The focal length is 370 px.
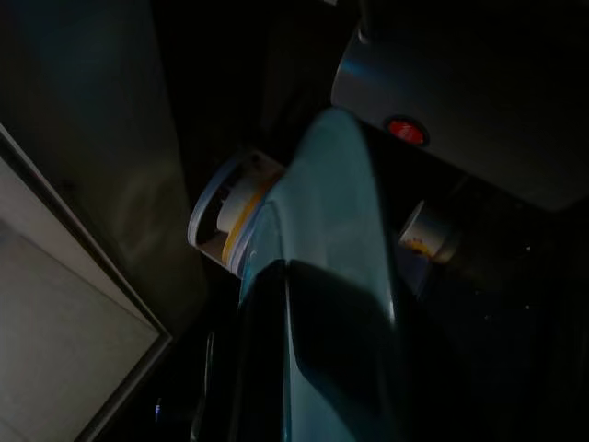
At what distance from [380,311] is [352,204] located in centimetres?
3.2

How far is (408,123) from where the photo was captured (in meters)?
0.35

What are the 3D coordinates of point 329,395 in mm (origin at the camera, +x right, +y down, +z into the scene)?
(8, 43, 86)

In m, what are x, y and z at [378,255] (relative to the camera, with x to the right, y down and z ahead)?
(0.018, 0.009, 0.079)

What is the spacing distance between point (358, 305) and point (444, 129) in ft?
0.99

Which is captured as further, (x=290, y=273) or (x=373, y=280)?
(x=290, y=273)

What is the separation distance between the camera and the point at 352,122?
4.43 inches

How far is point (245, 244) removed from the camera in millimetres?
650

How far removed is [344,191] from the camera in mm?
104

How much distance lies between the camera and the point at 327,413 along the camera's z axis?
0.283 ft

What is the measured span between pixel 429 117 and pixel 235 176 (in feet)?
1.36

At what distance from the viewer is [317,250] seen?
4.30 inches

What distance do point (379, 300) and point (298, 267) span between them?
0.146ft

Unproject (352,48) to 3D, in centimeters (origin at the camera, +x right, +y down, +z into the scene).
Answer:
(5.3, -14.7, 33.0)

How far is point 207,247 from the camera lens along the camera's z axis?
29.11 inches

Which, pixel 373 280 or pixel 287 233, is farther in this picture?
pixel 287 233

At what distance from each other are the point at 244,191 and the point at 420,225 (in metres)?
0.31

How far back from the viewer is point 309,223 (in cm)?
12.4

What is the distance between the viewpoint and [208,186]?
668 mm

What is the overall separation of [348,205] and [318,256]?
18 mm
